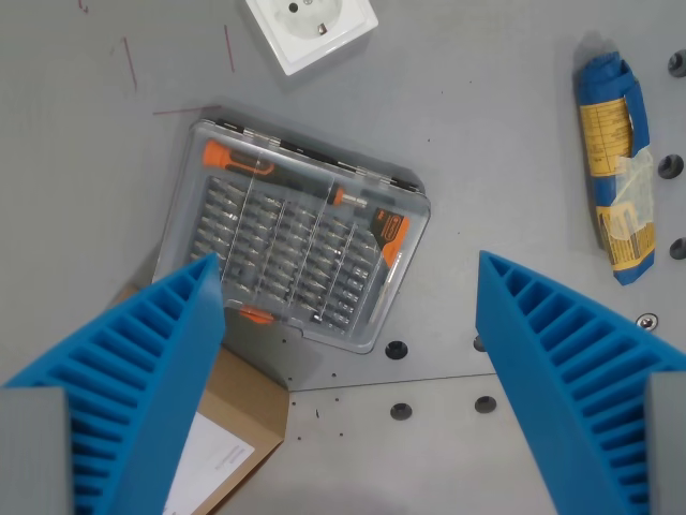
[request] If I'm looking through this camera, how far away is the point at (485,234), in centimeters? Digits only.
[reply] 47.6
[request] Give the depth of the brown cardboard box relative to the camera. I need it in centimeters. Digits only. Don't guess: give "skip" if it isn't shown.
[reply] 47.3
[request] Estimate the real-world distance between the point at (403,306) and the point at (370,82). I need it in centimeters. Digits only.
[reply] 17.1
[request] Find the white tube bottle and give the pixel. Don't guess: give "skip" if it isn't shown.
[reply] skip
